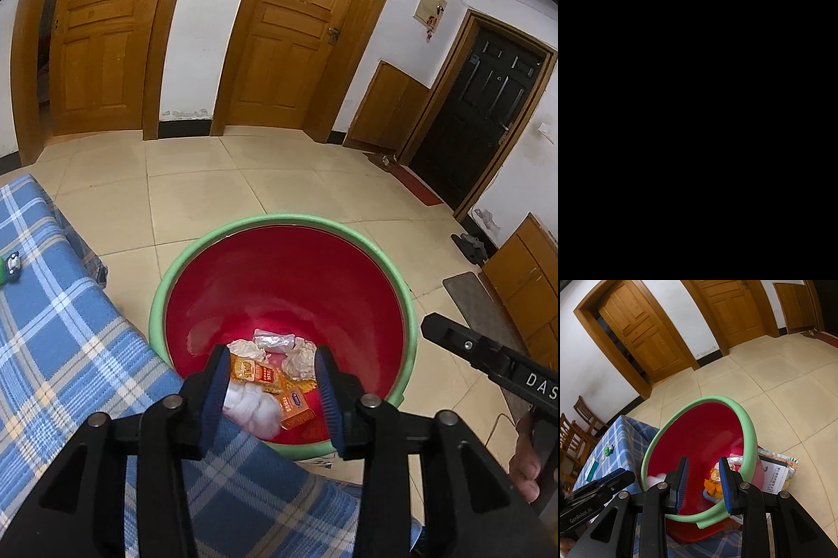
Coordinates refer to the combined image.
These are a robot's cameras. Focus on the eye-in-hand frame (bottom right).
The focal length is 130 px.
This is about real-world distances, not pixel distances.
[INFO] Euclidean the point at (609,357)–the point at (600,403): 0.9 m
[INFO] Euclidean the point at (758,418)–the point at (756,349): 1.1 m
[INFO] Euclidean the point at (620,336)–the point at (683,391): 1.5 m
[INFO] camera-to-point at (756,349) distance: 1.4 m
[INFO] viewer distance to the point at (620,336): 1.5 m
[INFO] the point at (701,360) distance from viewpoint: 1.7 m
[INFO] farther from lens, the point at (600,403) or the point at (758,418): the point at (600,403)
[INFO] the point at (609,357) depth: 1.4 m
